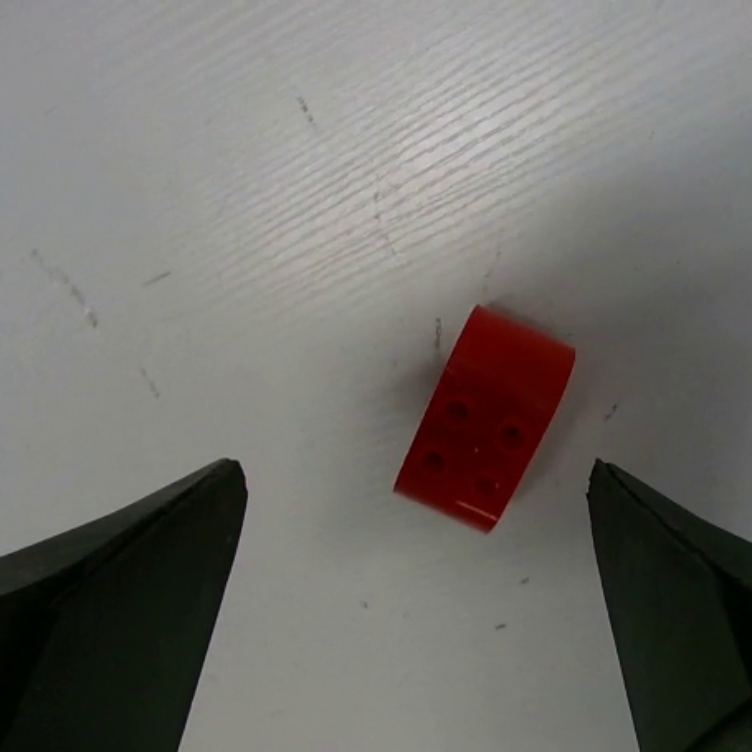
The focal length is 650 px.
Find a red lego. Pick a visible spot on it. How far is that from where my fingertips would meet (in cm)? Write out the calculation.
Where the fingertips would meet: at (416, 478), depth ≈ 14.9 cm
Red lego: at (488, 414), depth ≈ 17.4 cm
Ahead = object depth - fingertip depth = 17.4 - 14.9 = 2.5 cm
Right of the fingertips ≈ 1.8 cm
Down from the fingertips ≈ -1.5 cm
Straight-line distance = √(ahead² + right² + down²) = √(2.5² + 1.8² + (-1.5)²) = 3.4 cm
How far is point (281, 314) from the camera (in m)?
0.215
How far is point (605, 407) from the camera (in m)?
0.208
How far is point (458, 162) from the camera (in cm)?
19.2
